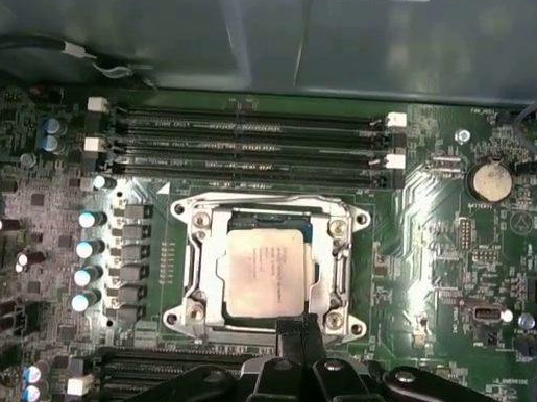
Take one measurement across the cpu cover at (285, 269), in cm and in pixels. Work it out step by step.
Physical size ~ 8.2 cm
Endpoints: (184, 265), (349, 272)
Size in pixels = sqrt((349 - 184)**2 + (272 - 265)**2) = 165 px
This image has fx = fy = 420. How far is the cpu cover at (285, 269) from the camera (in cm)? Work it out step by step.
Distance = focal length * physical size / size in pixels = 420 * 8.2 / 165 = 20.9 cm
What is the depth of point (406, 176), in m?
0.216
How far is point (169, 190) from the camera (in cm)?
21.5
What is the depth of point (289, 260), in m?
0.204
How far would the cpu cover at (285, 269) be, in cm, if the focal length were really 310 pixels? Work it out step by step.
Distance = focal length * physical size / size in pixels = 310 * 8.2 / 165 = 15.4 cm
